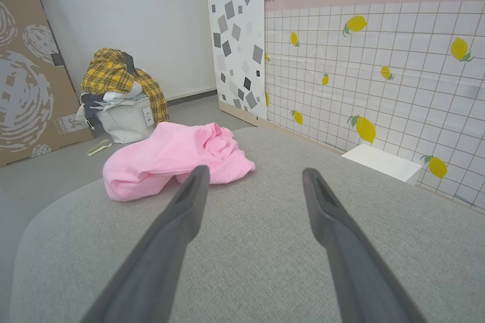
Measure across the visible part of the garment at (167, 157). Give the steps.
Actual size ~ 21.6 cm
Opposite edges: (103, 169), (237, 145)
Size in pixels = sqrt((237 - 103)**2 + (169 - 145)**2) = 136 px
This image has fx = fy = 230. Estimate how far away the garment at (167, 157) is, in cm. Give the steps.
Distance from the camera = focal length * actual size / size in pixels = 230 * 21.6 / 136 = 36.5 cm
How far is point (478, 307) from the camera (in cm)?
19.0
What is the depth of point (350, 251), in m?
0.070
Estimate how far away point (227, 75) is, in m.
1.503
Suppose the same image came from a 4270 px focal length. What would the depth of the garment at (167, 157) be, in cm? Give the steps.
Distance from the camera = focal length * actual size / size in pixels = 4270 * 21.6 / 136 = 678.2 cm
